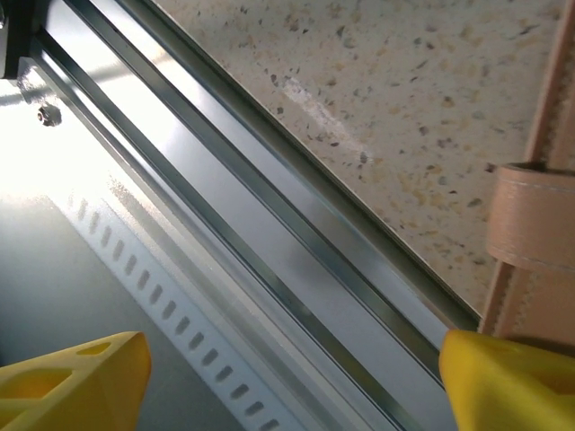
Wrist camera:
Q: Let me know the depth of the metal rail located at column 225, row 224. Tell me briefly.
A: I'd say 147 millimetres.
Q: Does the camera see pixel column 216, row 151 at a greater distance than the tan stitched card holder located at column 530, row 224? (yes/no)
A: yes
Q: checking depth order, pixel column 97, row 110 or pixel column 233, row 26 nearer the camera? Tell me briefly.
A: The closer one is pixel column 233, row 26.
